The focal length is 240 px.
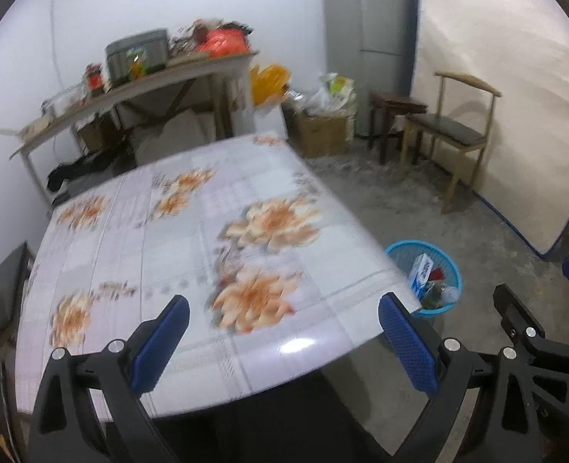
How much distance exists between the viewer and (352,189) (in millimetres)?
1244

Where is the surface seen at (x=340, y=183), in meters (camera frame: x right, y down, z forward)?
(0.311, -0.266, 1.289)

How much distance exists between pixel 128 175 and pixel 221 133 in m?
1.014

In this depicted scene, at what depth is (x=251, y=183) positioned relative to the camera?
42.1 centimetres

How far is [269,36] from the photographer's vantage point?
1.528 metres

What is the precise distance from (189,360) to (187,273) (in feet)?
0.374

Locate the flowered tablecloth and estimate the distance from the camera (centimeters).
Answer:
[191,248], 30.8 centimeters

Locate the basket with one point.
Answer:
(452,269)

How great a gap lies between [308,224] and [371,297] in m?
0.134

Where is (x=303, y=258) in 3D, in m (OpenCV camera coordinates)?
(0.022, 0.032, 0.280)

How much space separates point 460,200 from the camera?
111.6 cm

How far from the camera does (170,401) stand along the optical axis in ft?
0.518

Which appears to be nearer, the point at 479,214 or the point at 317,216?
the point at 317,216

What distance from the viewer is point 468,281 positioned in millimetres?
734

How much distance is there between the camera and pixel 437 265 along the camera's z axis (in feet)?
2.005

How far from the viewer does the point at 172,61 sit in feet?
1.974

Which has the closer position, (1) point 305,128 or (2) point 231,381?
(2) point 231,381

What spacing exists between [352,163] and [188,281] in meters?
1.419

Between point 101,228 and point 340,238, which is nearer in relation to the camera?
point 340,238
